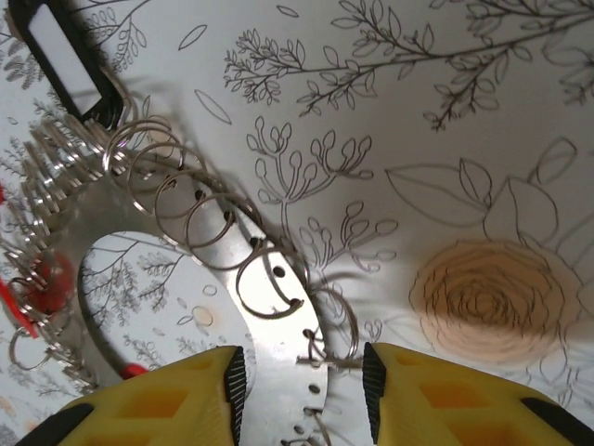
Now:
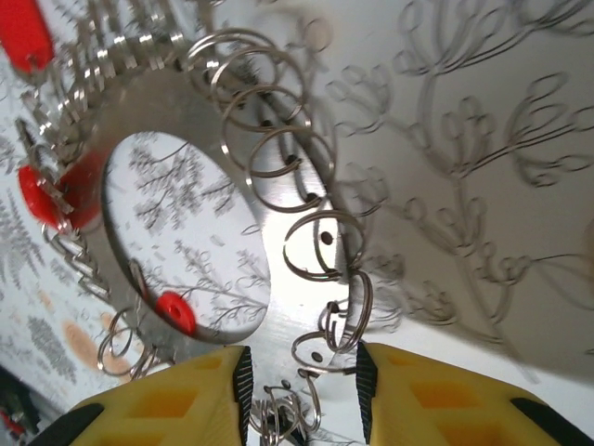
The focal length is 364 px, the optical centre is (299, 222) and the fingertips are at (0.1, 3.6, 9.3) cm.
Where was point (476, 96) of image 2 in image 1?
[314, 216]
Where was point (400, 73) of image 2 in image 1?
[264, 203]
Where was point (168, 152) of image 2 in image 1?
[106, 265]
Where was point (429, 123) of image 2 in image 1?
[291, 234]
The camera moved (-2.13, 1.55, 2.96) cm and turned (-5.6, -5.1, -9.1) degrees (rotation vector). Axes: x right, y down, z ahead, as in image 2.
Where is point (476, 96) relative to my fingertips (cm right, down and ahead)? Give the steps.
In image 1: (314, 216)
Lens distortion: small
With the camera's turn undone = (314, 216) rotated by (5.6, 5.1, 9.1) degrees = (350, 185)
Shift in x = 350 - 476 = -126 px
Pixels from centre = 350 - 299 = 51 px
Depth = (focal length * move right - pixels from centre * move ahead) / shift = (364 * (-2.13) - 51 * 2.96) / (-126) = (-775.32 - 150.96) / (-126) = -926.28 / (-126) = 7.4 cm
Right of the camera = (x - centre x) * depth / focal length = (476 - 299) * 7.4 / 364 = 3.6 cm
Down from the camera = (y - centre y) * depth / focal length = (96 - 222) * 7.4 / 364 = -2.6 cm
Offset = (right, down, depth) - fingertips = (3.6, -2.6, 7.4) - (0.1, 3.6, 9.3) = (3.5, -6.2, -1.9) cm
Between the fingers? no
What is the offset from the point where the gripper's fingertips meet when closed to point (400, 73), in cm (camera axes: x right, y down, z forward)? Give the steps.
In image 1: (264, 203)
Lens distortion: small
With the camera's turn undone = (264, 203) rotated by (5.6, 5.1, 9.1) degrees = (302, 165)
Shift in x = 302 - 400 = -98 px
Pixels from centre = 302 - 299 = 3 px
Depth = (focal length * move right - pixels from centre * move ahead) / shift = (364 * (-2.13) - 3 * 2.96) / (-98) = (-775.32 - 8.88) / (-98) = -784.2 / (-98) = 8.0 cm
Right of the camera = (x - centre x) * depth / focal length = (400 - 299) * 8.0 / 364 = 2.2 cm
Down from the camera = (y - centre y) * depth / focal length = (73 - 222) * 8.0 / 364 = -3.3 cm
Offset = (right, down, depth) - fingertips = (2.2, -3.3, 8.0) - (0.1, 3.6, 9.3) = (2.1, -6.9, -1.3) cm
Between the fingers? no
